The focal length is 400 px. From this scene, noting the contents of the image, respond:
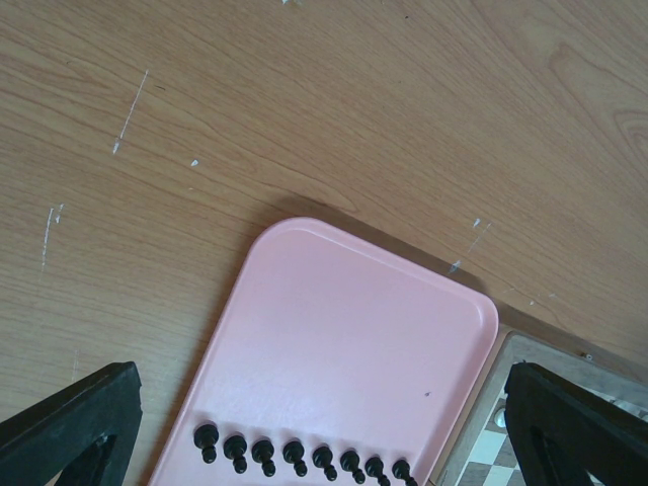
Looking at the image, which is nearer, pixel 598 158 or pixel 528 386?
pixel 528 386

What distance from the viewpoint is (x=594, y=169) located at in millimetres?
343

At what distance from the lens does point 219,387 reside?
0.254m

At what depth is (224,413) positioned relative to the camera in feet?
0.851

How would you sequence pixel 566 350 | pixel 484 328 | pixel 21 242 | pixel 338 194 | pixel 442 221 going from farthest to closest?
pixel 566 350
pixel 484 328
pixel 442 221
pixel 338 194
pixel 21 242

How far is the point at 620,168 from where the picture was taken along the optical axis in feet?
1.164

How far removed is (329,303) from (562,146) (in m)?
0.233

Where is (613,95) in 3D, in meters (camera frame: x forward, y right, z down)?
(0.331, 0.248, -0.126)

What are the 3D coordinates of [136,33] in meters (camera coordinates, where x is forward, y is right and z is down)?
(0.198, -0.093, -0.107)

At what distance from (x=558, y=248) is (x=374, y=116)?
0.713 ft

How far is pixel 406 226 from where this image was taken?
284mm

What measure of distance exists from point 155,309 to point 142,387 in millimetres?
51

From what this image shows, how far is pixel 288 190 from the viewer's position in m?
0.245

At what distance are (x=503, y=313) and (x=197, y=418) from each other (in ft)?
0.848

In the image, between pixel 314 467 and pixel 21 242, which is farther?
pixel 314 467

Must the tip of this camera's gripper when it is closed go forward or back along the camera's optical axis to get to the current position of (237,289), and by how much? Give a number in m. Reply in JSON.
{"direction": "forward", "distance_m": 0.144}

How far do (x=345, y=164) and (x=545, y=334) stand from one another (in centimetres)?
26.2

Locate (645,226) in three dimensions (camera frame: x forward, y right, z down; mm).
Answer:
(388, 322, -19)

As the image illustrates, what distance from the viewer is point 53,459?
2.61 inches

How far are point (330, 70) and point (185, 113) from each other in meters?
0.090

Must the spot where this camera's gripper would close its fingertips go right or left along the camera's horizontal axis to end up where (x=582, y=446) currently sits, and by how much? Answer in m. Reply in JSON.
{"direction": "right", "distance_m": 0.044}

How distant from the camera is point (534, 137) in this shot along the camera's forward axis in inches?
12.19

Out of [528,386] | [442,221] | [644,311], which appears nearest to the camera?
[528,386]

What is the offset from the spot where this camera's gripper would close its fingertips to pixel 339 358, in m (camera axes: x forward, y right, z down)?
(0.189, 0.013, 0.047)

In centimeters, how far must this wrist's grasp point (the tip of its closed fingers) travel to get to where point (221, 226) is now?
15.9

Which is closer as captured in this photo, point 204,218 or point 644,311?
point 204,218

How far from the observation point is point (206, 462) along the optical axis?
240 mm
